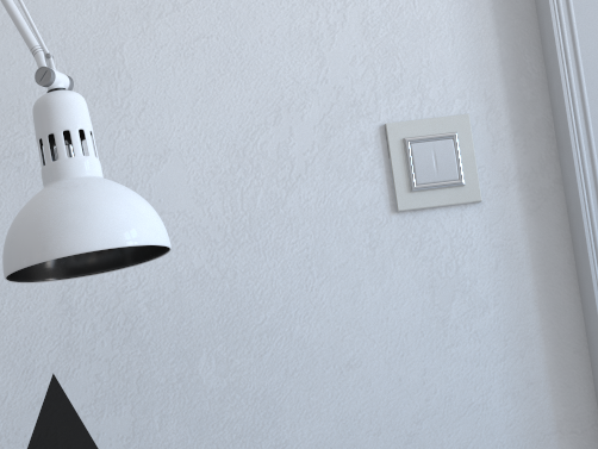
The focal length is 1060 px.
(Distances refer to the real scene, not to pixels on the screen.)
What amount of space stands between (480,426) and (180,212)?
0.52 m

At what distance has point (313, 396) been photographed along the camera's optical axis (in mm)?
1481

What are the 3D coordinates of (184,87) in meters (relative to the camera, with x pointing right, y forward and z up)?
(-0.17, 1.52, 0.20)

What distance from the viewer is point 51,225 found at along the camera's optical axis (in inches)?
45.2

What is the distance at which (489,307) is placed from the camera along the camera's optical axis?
1.53 metres

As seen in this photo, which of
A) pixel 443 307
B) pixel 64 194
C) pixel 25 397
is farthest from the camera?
pixel 443 307

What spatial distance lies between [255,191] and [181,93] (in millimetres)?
176

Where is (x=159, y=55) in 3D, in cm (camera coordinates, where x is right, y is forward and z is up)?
(-20, 153, 24)

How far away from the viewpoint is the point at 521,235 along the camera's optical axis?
1552 millimetres

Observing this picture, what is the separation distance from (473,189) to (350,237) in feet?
0.62

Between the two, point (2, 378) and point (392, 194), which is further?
point (392, 194)

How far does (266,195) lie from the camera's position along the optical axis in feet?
4.97

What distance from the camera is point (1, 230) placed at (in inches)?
57.6

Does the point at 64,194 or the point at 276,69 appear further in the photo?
the point at 276,69

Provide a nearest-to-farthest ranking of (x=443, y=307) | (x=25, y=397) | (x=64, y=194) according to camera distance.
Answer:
(x=64, y=194) < (x=25, y=397) < (x=443, y=307)

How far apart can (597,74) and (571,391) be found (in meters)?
0.45

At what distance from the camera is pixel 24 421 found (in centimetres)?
143

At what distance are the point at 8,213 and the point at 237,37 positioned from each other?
1.36 feet

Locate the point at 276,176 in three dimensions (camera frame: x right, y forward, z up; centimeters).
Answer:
(-3, 152, 7)

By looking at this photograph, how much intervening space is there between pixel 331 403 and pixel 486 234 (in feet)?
1.08

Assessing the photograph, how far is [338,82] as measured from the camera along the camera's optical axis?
155 centimetres

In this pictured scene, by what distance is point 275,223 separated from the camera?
1.51 meters

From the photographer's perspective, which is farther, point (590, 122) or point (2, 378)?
point (590, 122)
